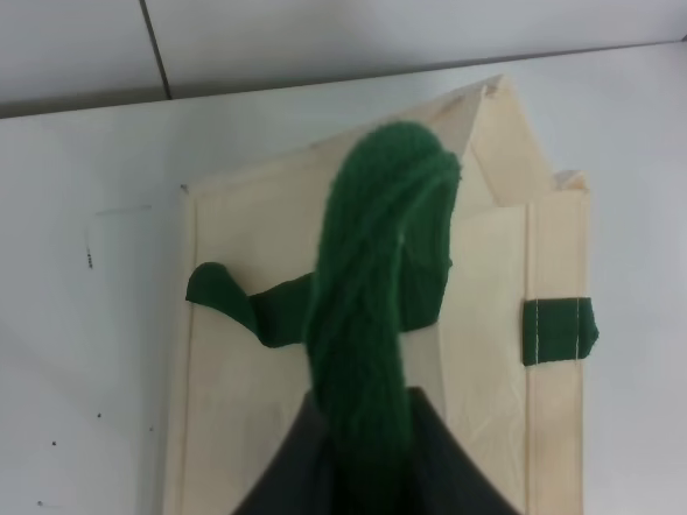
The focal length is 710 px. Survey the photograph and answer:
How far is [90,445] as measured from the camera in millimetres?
453

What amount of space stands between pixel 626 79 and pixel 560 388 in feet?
0.83

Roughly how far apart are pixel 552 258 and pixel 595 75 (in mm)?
163

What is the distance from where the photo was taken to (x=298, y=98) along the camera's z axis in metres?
0.53

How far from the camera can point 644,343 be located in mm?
503

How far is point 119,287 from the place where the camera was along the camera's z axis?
0.48 m

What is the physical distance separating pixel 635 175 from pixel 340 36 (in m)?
0.24

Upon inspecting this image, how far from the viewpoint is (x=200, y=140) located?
1.693 ft

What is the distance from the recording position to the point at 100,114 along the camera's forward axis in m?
0.52

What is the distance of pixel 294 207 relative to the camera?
0.48 metres

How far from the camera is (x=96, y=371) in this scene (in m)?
0.47

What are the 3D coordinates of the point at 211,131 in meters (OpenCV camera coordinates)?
(-0.096, -0.092, 0.519)

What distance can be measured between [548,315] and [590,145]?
0.15 metres

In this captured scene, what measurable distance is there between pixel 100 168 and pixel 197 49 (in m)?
0.11

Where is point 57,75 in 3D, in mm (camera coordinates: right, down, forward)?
(-209, -134, 525)

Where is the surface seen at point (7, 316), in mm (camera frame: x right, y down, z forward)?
(-221, 39, 471)

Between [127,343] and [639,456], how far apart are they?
35.3 cm

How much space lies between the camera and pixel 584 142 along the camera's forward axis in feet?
1.78
